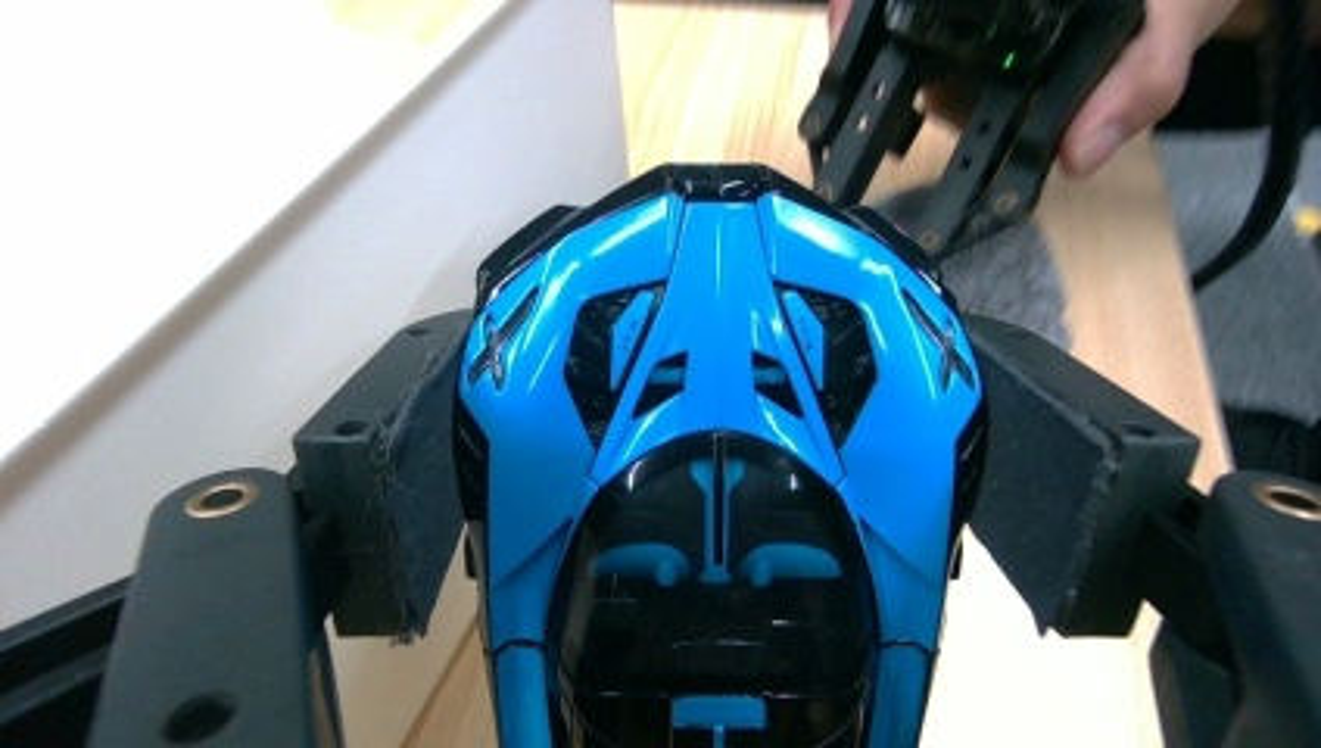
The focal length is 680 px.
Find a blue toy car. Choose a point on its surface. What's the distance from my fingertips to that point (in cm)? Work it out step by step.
Where the fingertips would meet: at (690, 345), depth ≈ 10.8 cm
Blue toy car: at (721, 412), depth ≈ 7.6 cm
Ahead = object depth - fingertip depth = 7.6 - 10.8 = -3.2 cm
Right of the fingertips ≈ 0.2 cm
Down from the fingertips ≈ 0.9 cm
Distance = √(ahead² + right² + down²) = √((-3.2)² + 0.2² + 0.9²) = 3.3 cm
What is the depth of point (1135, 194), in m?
0.294
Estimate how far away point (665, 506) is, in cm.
7.6
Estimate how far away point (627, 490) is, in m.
0.076
